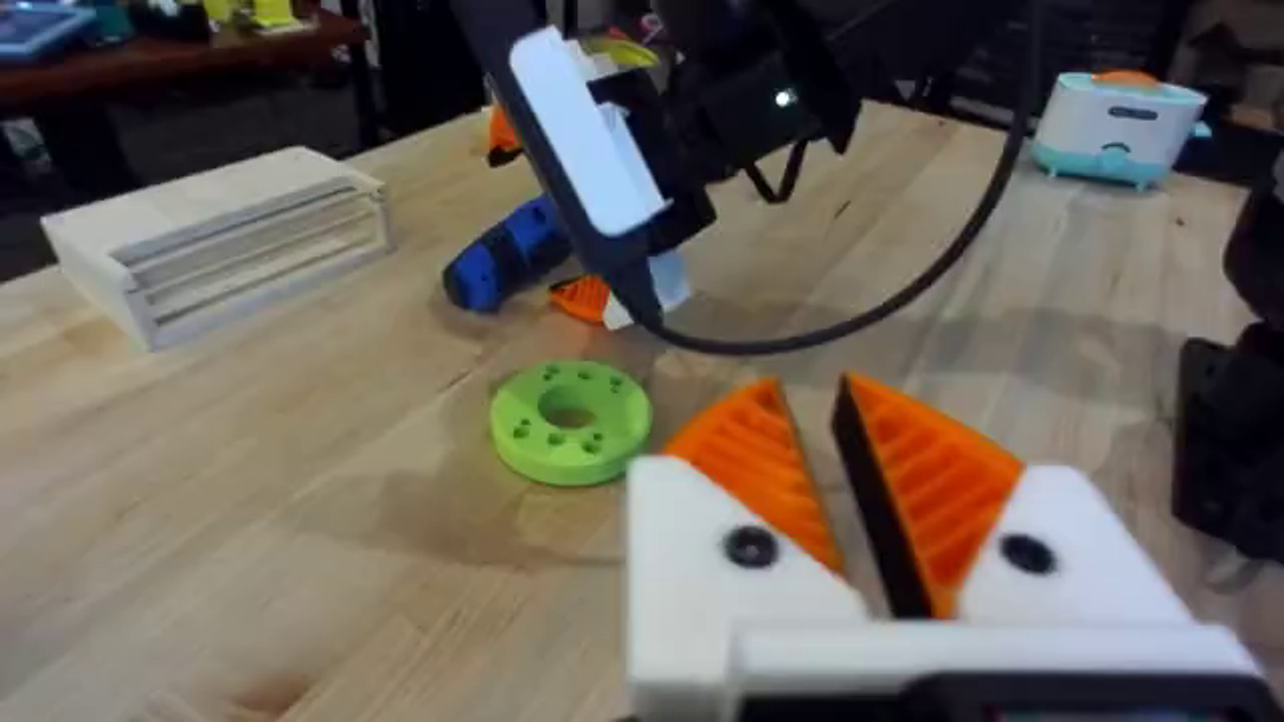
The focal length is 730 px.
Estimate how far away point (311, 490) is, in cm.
36.9
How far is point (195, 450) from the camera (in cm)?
38.6
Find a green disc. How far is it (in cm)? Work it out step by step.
Pixel: (568, 408)
Endpoints: (492, 423), (651, 423)
Apparent size = 651 - 492 = 159 px
True size ~ 8.5 cm
Distance from the camera = focal length * true size / apparent size = 730 * 8.5 / 159 = 39.0 cm
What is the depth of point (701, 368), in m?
0.468
